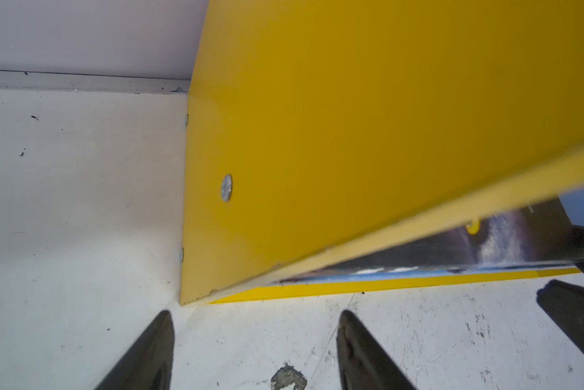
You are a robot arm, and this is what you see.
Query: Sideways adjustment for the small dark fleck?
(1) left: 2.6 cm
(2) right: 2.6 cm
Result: (2)
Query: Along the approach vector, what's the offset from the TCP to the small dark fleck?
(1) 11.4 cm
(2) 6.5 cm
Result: (2)
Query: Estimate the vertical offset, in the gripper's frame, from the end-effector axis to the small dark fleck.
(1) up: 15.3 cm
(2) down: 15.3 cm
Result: (2)
